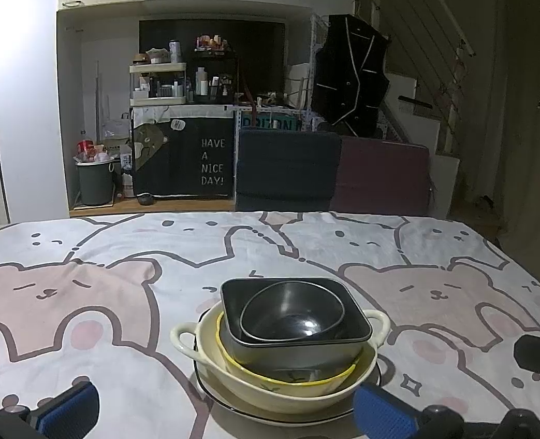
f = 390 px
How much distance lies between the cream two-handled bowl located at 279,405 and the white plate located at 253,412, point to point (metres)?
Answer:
0.032 metres.
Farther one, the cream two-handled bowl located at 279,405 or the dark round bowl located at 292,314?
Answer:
The dark round bowl.
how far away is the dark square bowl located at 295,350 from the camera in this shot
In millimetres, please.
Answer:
321 millimetres.
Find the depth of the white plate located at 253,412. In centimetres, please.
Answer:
32.6 centimetres.
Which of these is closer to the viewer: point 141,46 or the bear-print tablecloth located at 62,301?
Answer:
The bear-print tablecloth located at 62,301.
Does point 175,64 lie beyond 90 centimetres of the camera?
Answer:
Yes.
